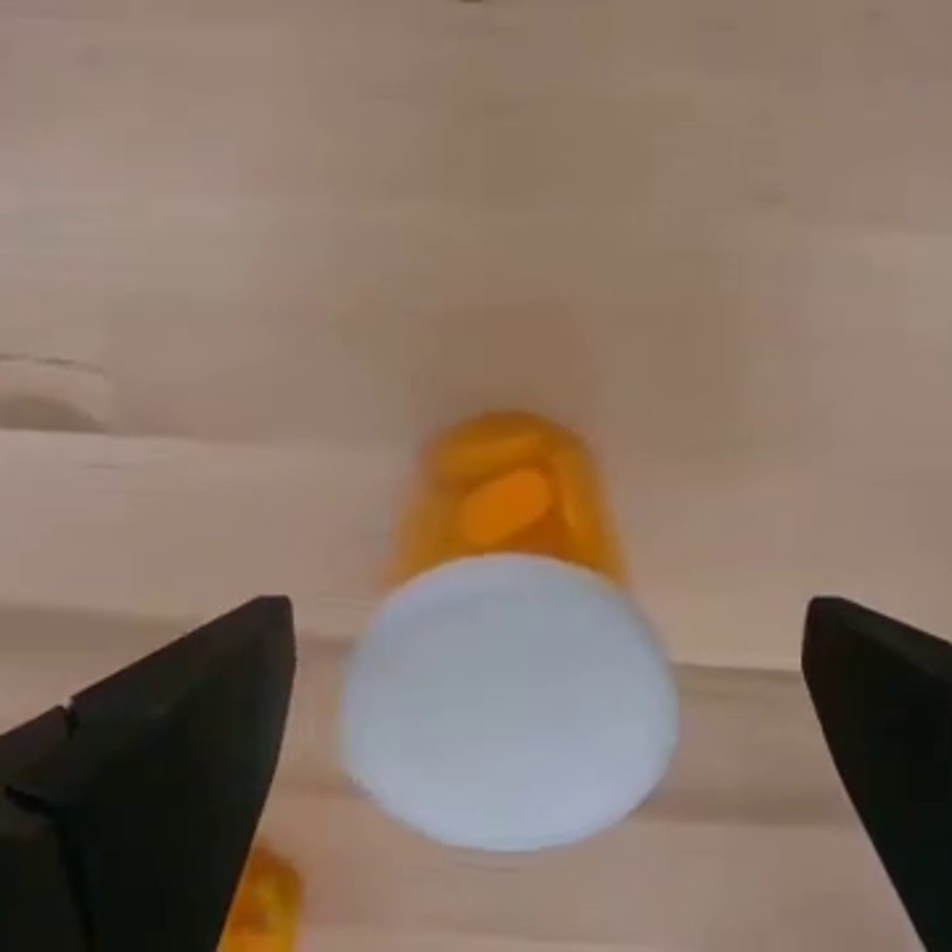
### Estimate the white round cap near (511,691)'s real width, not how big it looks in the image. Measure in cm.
4

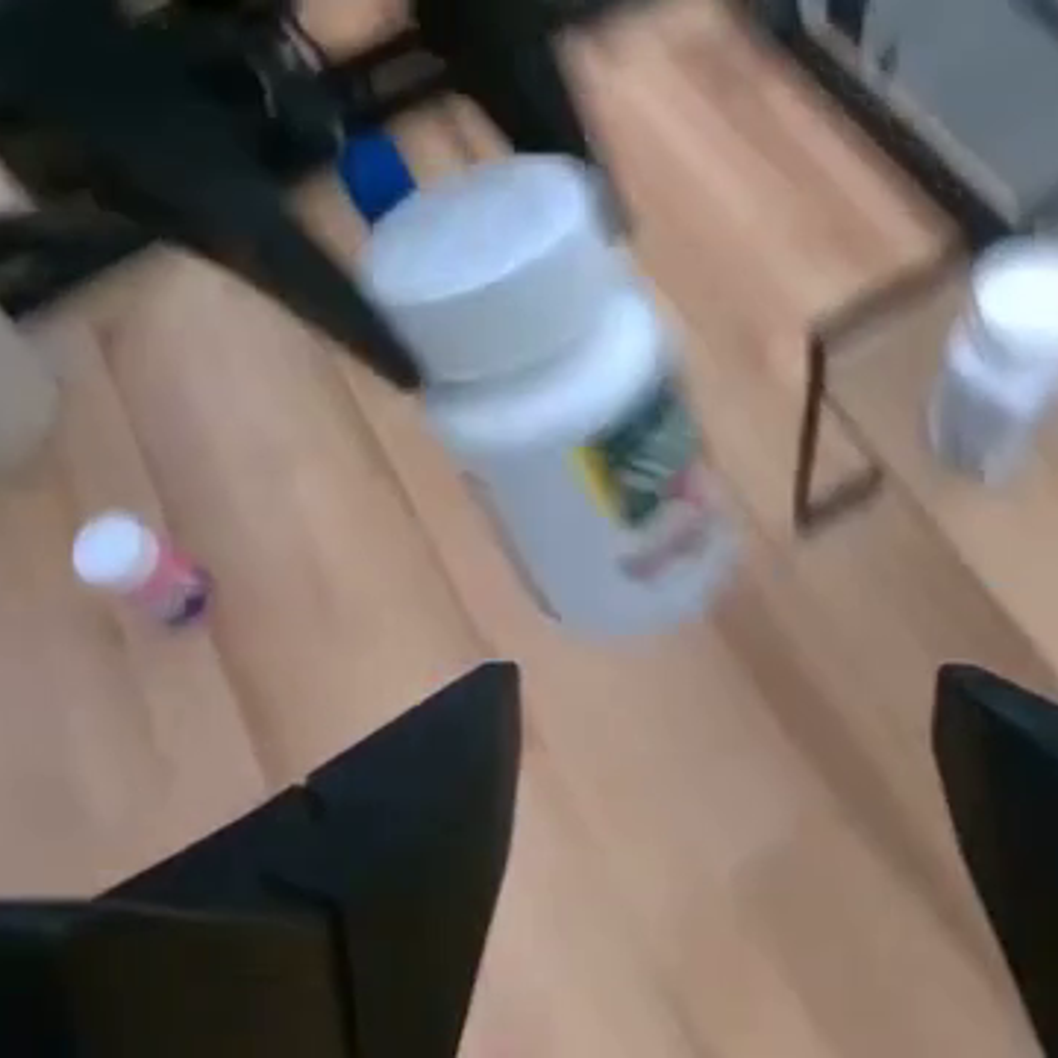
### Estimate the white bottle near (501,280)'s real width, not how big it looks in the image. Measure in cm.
4

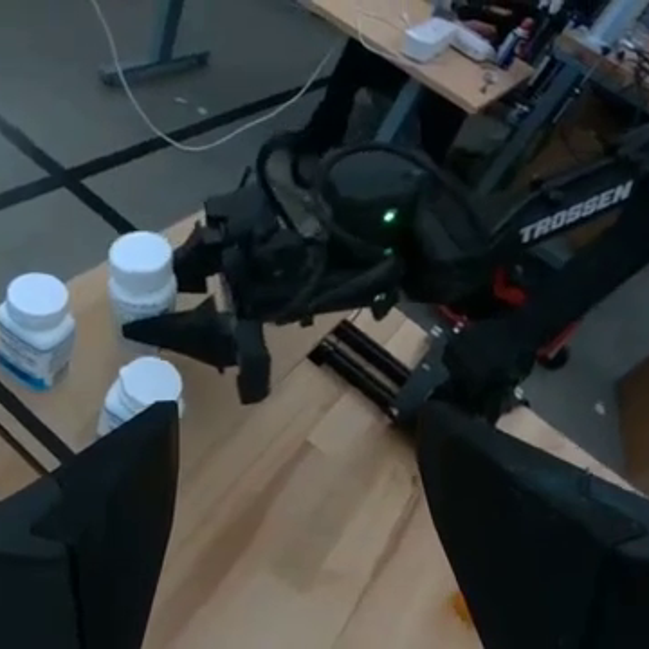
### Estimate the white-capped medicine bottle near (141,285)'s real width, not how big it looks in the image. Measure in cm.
5

